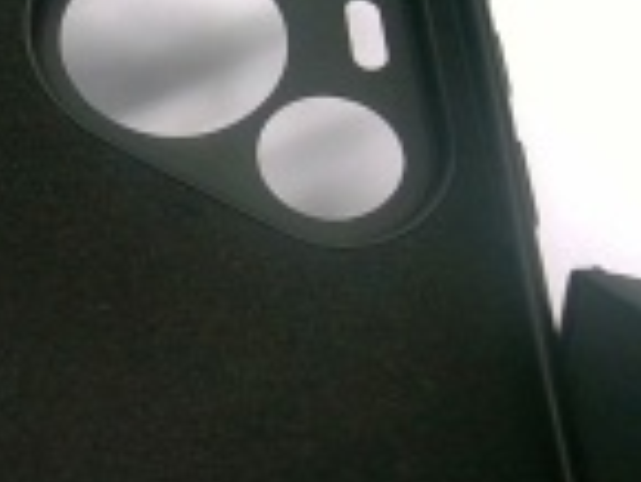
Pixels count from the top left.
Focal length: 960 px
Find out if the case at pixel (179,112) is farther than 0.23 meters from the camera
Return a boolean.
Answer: false
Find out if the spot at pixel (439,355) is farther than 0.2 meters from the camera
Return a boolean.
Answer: false
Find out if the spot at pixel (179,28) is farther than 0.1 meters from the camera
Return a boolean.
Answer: true
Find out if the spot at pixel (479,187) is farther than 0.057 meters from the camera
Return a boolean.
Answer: true
